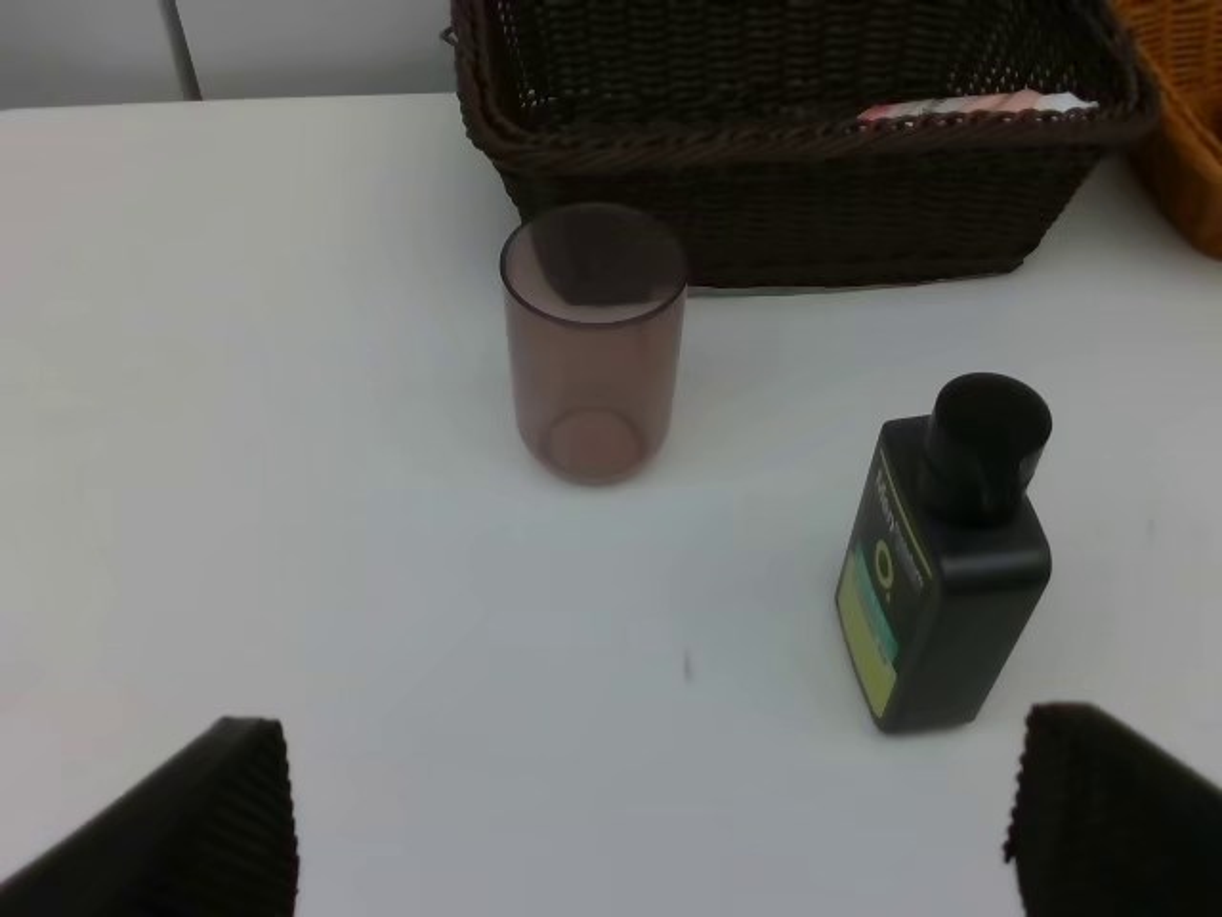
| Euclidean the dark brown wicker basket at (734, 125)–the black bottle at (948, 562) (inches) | 14 |
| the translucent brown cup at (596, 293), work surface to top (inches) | 4 |
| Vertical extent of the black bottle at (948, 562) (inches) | 5 |
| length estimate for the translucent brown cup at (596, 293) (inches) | 4 |
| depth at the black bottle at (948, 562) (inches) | 13 |
